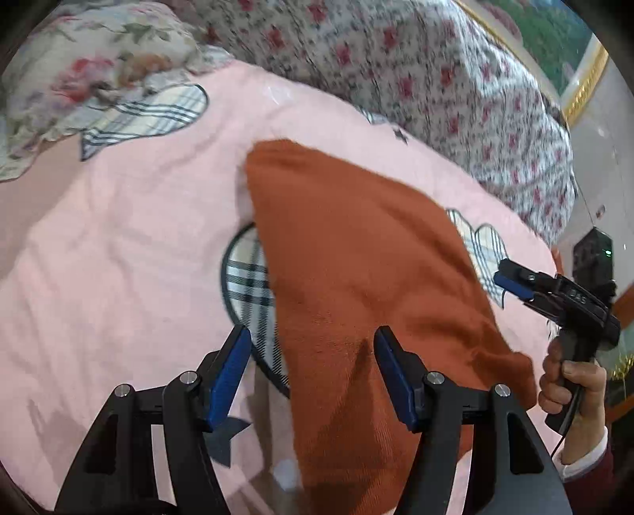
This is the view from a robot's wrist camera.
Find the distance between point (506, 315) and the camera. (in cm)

31 centimeters

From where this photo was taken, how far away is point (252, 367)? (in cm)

14 centimeters

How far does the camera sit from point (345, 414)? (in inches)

4 inches

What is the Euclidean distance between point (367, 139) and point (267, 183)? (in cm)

26 centimeters

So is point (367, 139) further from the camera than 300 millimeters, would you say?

yes

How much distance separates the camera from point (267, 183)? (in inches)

8 inches

